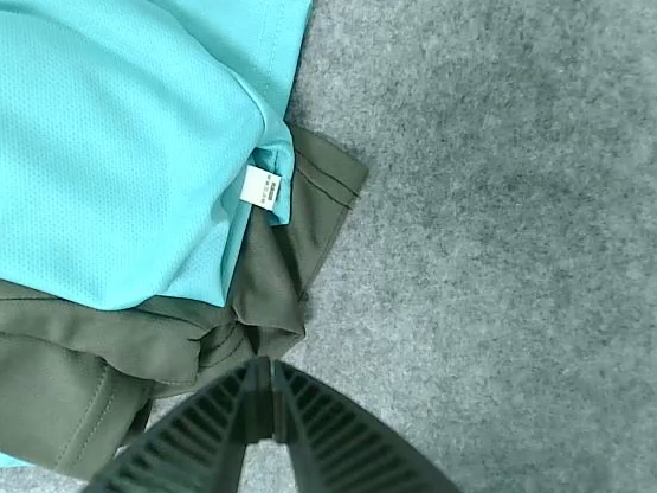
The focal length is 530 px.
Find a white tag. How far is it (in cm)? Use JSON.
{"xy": [266, 190], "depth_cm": 19.4}
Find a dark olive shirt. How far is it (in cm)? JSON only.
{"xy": [33, 365], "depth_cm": 18.5}
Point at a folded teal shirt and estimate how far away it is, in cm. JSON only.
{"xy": [81, 152], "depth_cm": 16.9}
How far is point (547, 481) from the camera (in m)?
0.229
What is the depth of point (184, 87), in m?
0.181
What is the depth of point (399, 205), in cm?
21.5
